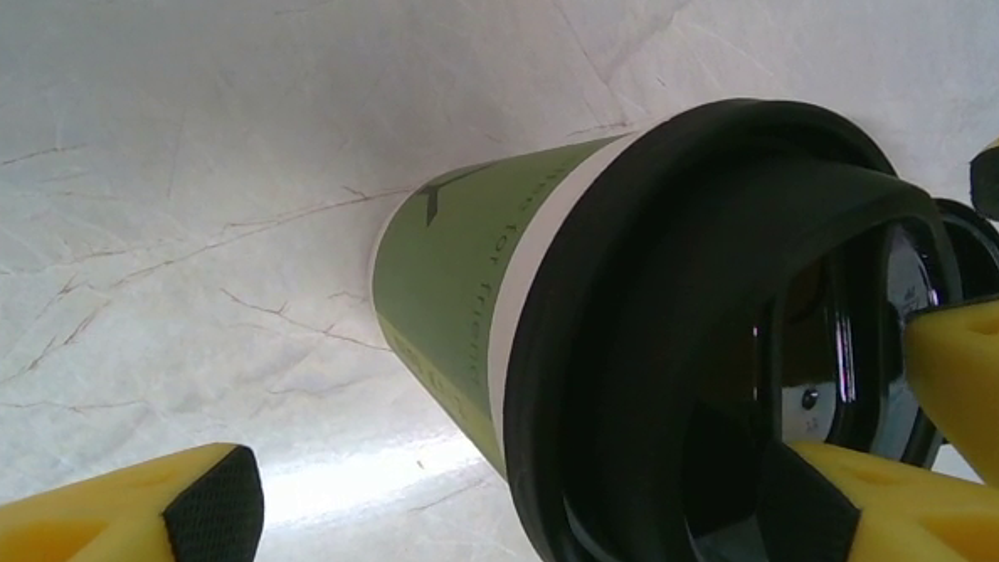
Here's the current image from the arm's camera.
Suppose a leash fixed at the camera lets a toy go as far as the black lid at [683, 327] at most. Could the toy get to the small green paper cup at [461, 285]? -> no
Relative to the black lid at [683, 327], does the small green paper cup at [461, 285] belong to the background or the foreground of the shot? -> the background
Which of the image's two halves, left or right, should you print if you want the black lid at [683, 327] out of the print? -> left
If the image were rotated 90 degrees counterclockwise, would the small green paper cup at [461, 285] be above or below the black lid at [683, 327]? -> below
